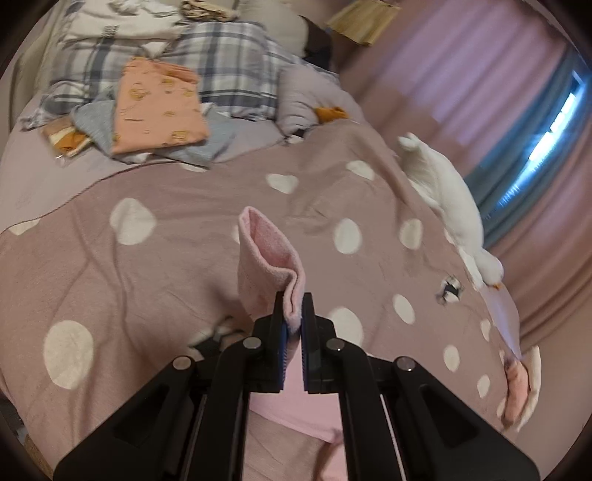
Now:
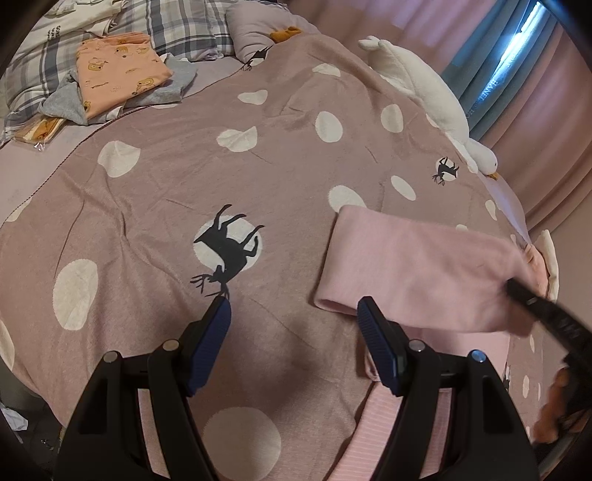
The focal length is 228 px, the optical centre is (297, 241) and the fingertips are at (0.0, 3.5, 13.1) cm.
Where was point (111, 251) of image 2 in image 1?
[108, 330]
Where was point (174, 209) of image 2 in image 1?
[176, 306]
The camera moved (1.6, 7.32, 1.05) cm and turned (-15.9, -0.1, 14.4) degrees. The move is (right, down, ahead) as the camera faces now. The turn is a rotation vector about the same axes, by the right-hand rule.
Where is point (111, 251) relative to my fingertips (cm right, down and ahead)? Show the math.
Same point in image 1: (108, 330)
Lens distortion: too large to triangulate
Depth: about 16.2 cm
Right of the camera: about -17.5 cm
Down from the camera: about 0.9 cm
From the fingertips = (right, down, depth) - fingertips = (-17.5, 0.9, 16.2) - (0.0, 3.5, 13.1) = (-17.5, -2.6, 3.1) cm
If I closed now, would that point be between the fingertips? no
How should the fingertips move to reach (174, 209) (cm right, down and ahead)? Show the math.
Same point in image 1: (176, 306)
Lens distortion: too large to triangulate
Depth: about 21.5 cm
Right of the camera: about -13.1 cm
Down from the camera: about -3.5 cm
From the fingertips = (right, down, depth) - fingertips = (-13.1, -3.5, 21.5) - (0.0, 3.5, 13.1) = (-13.1, -7.0, 8.4) cm
If I closed now, would that point be between the fingertips? no
